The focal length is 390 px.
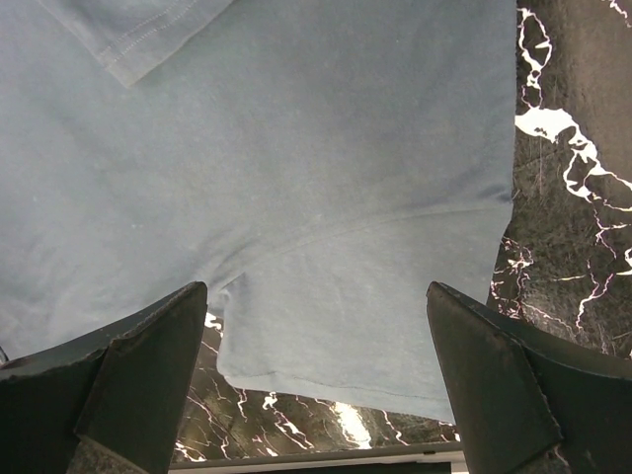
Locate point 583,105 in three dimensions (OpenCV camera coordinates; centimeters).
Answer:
(12.3, -6.3, 17.8)

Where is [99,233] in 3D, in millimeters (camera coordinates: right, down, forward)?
(-168, -6, 293)

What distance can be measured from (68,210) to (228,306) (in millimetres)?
140

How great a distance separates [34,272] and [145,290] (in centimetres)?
11.2

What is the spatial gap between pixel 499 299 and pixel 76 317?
35.6 cm

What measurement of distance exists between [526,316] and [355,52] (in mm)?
188

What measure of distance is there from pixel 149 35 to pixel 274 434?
348mm

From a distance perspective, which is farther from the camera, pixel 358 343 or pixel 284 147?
pixel 358 343

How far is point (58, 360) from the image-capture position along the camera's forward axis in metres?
0.077

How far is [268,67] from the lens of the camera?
0.203 meters

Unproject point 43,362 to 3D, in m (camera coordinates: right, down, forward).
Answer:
(-0.055, 0.024, 0.076)

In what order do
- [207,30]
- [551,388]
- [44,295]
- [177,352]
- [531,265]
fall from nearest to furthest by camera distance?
1. [551,388]
2. [177,352]
3. [207,30]
4. [531,265]
5. [44,295]

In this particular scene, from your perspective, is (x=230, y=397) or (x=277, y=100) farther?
(x=230, y=397)

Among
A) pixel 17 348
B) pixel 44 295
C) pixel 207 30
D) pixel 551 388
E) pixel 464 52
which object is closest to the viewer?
pixel 551 388

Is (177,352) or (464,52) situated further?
(464,52)

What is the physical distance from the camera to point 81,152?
258 millimetres

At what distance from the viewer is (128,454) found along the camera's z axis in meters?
0.090

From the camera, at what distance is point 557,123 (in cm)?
18.5

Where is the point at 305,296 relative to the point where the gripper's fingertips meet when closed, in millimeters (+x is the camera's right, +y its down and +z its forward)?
(-8, 20, 125)

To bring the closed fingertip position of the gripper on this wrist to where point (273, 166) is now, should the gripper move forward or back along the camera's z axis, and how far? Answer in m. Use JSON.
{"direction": "forward", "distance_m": 0.082}

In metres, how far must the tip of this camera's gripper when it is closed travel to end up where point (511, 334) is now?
0.074

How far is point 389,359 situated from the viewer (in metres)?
0.287

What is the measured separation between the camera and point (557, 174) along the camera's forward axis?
19.6 centimetres

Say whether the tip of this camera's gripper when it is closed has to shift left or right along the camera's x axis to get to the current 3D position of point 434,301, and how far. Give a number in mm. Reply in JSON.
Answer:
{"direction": "right", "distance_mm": 44}

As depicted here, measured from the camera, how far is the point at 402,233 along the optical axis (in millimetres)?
233

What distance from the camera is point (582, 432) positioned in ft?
0.206

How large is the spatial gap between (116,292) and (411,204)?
25.3 centimetres
